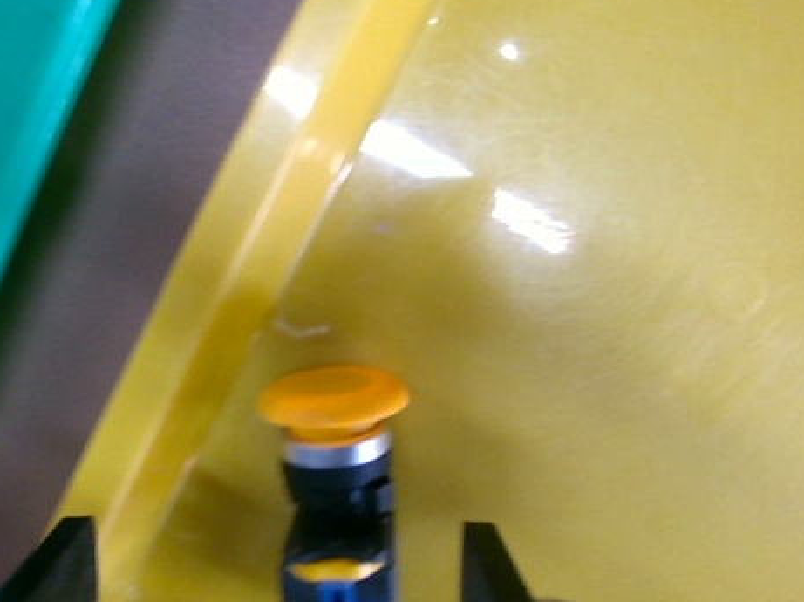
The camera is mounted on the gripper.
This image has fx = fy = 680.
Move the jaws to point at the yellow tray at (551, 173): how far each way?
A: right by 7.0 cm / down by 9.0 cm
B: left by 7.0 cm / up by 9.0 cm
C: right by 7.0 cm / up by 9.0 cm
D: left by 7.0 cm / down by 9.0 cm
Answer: C
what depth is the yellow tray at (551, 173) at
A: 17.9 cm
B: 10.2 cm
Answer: A
